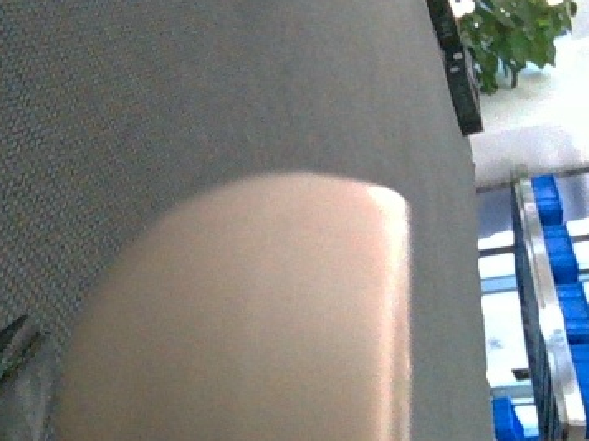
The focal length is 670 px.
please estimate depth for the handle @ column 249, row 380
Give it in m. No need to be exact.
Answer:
0.08
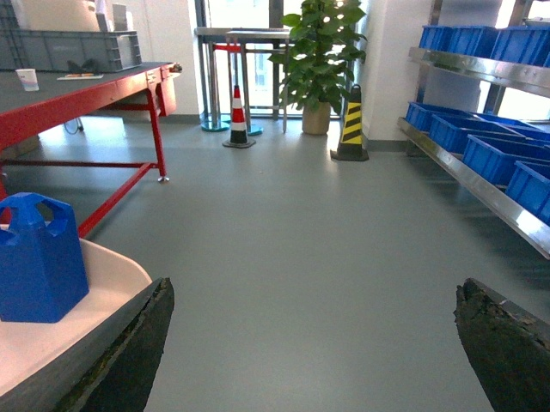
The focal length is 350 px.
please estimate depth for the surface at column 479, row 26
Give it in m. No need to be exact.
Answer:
2.00
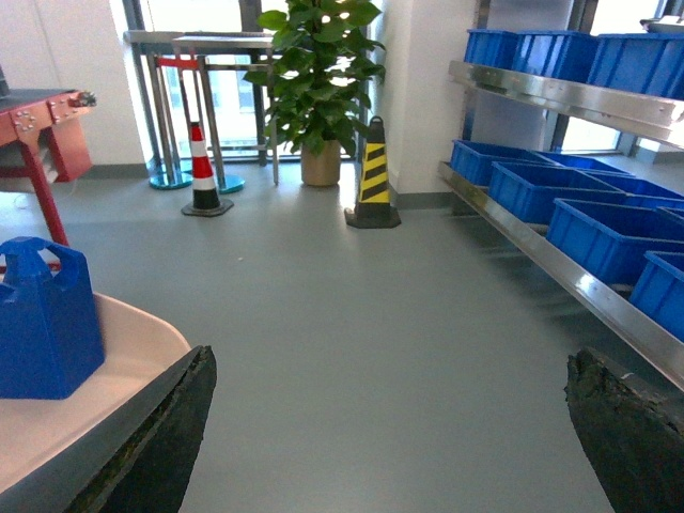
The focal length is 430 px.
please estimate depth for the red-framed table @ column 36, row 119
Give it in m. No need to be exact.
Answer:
1.72
